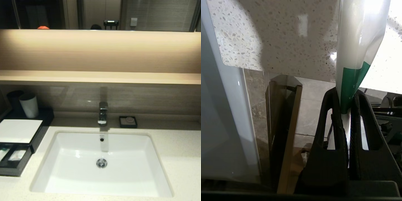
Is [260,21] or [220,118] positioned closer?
[260,21]

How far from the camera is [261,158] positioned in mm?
993

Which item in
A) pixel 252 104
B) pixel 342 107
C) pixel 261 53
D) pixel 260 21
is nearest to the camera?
pixel 342 107

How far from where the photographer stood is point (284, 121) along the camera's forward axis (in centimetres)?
116.0

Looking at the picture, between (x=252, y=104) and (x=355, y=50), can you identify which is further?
(x=252, y=104)

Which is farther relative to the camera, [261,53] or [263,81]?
[263,81]

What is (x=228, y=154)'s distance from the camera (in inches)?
39.27

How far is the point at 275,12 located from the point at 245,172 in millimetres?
1131

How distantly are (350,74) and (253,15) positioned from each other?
16.5cm

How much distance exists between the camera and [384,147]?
0.08 meters

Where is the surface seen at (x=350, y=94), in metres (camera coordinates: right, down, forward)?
(0.029, -0.004, 0.106)

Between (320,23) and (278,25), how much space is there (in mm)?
50

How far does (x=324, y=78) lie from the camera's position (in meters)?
0.27

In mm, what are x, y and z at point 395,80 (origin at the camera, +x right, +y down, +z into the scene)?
(141, -31, 253)

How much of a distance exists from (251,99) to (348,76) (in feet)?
2.03

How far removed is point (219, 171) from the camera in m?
1.13

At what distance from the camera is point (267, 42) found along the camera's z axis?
24.0 centimetres

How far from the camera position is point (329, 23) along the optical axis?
0.21 meters

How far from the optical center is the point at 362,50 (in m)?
0.09

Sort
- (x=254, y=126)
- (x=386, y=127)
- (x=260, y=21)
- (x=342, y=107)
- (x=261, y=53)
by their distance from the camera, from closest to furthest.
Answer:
(x=342, y=107) < (x=260, y=21) < (x=261, y=53) < (x=386, y=127) < (x=254, y=126)

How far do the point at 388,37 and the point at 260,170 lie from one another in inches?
42.23

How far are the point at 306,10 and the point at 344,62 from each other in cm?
13.4

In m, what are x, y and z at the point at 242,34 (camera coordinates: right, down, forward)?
(-0.071, -0.080, 0.237)
